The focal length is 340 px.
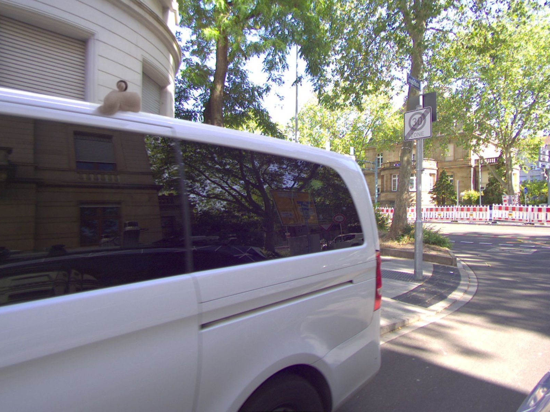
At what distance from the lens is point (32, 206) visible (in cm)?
112

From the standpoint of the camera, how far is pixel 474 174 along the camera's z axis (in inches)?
1707

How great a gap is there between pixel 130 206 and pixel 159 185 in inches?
5.0

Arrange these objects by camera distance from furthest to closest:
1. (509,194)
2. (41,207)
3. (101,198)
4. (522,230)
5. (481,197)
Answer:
(481,197) → (509,194) → (522,230) → (101,198) → (41,207)

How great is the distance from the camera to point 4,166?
107 cm

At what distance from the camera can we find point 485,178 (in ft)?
142

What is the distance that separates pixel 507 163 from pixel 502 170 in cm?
454

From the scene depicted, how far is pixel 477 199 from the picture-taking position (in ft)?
133

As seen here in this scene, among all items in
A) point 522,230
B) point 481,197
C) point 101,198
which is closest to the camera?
point 101,198

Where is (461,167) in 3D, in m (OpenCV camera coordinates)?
(24.71, -4.98, 44.48)

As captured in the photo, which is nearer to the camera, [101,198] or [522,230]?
[101,198]

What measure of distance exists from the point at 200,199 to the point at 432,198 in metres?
49.1

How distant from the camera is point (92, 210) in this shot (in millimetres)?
1147

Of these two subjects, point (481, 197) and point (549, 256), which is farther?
point (481, 197)

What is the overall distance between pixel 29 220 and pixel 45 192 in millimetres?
102

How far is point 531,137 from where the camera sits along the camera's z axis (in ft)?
115

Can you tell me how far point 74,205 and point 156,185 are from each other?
0.92ft

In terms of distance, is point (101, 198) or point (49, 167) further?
point (101, 198)

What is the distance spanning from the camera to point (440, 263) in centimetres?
843

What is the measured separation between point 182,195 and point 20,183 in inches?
20.0

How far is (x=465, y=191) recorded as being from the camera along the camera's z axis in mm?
40173

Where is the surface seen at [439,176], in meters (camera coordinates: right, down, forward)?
(22.86, -3.97, 46.61)

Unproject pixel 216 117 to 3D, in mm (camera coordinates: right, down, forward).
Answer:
(-224, -327, 1313)
